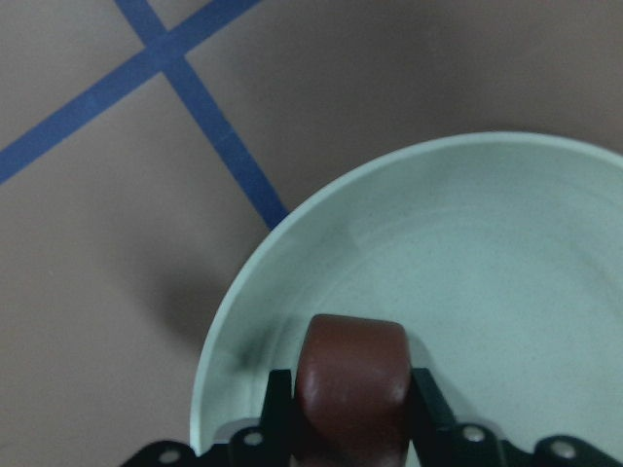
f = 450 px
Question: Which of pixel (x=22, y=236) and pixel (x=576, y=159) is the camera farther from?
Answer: pixel (x=22, y=236)

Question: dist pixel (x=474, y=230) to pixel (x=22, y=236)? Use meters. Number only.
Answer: 0.169

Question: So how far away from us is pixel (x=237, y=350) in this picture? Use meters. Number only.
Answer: 0.155

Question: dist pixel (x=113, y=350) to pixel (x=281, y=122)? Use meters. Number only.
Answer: 0.108

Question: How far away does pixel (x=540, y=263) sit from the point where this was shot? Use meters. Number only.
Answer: 0.167

